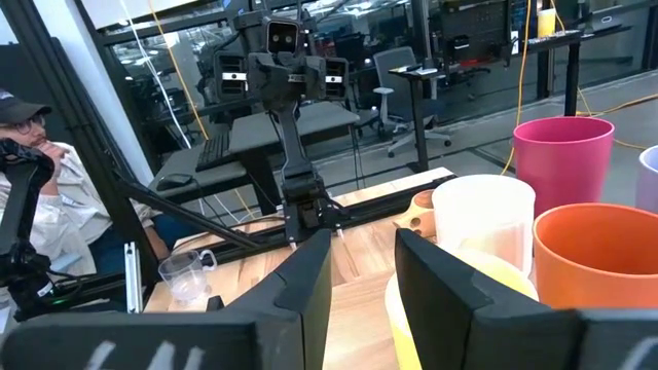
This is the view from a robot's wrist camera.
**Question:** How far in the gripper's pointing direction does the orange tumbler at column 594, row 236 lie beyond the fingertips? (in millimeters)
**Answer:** about 110 millimeters

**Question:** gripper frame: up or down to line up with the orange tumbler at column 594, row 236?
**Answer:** down

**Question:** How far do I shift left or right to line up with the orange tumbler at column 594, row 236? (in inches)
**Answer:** 6.8 inches to the right

